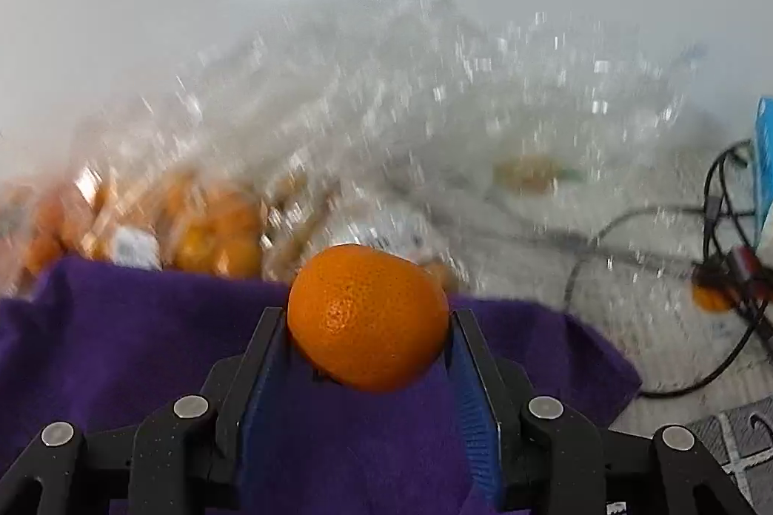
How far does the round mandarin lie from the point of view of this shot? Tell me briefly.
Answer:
Roughly 0.100 m.
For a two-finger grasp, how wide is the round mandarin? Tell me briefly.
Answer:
Roughly 0.040 m.
